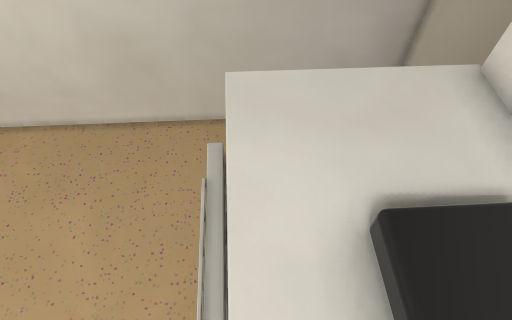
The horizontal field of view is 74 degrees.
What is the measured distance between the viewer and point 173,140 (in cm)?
141.7

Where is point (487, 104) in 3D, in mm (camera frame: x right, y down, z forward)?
(242, -58, 357)

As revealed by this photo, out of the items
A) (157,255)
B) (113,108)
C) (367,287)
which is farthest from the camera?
(113,108)

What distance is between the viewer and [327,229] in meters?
0.272

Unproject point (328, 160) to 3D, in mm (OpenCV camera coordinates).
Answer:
(66, 0, 312)

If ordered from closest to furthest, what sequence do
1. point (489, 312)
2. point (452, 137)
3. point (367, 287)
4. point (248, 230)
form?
point (489, 312) < point (367, 287) < point (248, 230) < point (452, 137)

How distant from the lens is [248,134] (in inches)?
12.95

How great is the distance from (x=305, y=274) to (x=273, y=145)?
0.122m

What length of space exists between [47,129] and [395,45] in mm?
1431

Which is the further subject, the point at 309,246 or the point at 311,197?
the point at 311,197

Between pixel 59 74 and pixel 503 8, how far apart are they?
137.5 centimetres

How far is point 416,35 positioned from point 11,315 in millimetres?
1584

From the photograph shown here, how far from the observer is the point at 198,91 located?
1.353 m

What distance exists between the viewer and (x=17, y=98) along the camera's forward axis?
1325 mm

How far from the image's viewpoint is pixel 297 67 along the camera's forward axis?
1.287 m

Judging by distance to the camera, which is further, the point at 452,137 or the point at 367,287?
the point at 452,137

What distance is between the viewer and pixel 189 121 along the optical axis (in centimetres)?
148.1

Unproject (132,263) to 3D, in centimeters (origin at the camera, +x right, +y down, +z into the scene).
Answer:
(-40.2, 33.7, 111.1)

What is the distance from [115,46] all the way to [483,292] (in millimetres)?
1233

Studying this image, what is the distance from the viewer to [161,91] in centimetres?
134.1

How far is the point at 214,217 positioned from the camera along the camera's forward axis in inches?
12.84

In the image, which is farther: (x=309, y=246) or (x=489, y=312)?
(x=309, y=246)

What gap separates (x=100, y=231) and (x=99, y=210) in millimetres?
84
